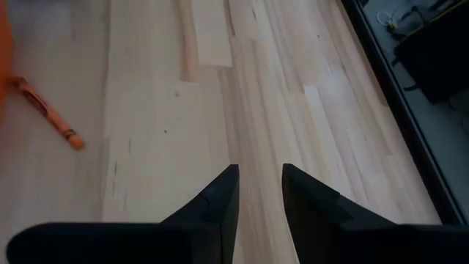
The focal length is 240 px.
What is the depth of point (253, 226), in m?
0.217
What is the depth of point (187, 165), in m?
0.219
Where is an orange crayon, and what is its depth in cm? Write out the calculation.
Location: (47, 111)
Opposite edges: (14, 76), (81, 147)
Size in the image = sqrt((81 - 14)^2 + (147 - 76)^2) = 98 px
Actual size ≈ 8.1 cm
Distance = focal length * actual size / size in the image = 240 * 8.1 / 98 = 19.8 cm
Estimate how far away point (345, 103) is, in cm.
33.5
